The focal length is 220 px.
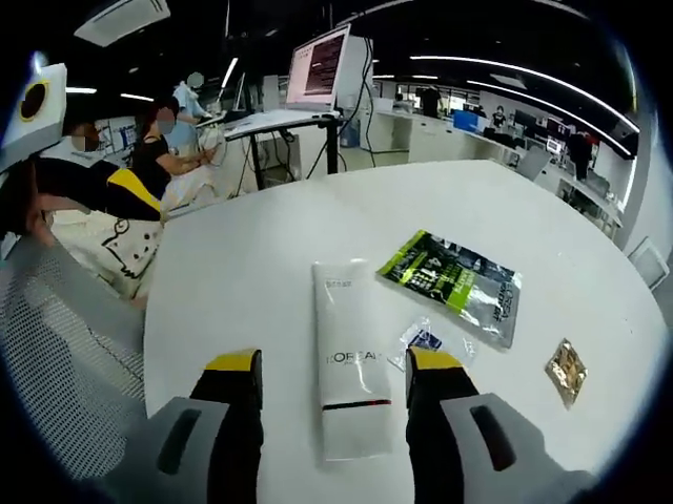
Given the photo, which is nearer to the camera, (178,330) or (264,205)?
(178,330)

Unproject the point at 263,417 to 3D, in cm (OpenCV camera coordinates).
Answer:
(-4.8, 11.4, 11.8)

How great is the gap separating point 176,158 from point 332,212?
52.26 inches

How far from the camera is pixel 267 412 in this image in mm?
121

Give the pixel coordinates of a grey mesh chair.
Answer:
[63,336]

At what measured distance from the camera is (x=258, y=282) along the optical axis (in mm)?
221

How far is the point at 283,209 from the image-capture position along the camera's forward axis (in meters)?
0.347

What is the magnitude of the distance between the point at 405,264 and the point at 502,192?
45.1 centimetres

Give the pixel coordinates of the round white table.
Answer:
[263,242]

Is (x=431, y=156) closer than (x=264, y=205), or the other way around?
(x=264, y=205)

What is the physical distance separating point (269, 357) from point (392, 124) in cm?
378.5

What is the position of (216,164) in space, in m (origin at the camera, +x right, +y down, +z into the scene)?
(-0.772, -0.585, 1.238)

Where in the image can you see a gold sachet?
(566, 370)

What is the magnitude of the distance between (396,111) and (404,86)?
7.577ft

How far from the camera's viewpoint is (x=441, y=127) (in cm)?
204.9

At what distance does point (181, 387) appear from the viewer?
124 millimetres

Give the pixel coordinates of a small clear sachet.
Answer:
(426, 338)

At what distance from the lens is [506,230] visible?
0.300m

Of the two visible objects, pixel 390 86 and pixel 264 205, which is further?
pixel 390 86

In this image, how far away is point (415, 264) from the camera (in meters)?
0.237

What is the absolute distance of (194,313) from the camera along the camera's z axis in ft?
0.611
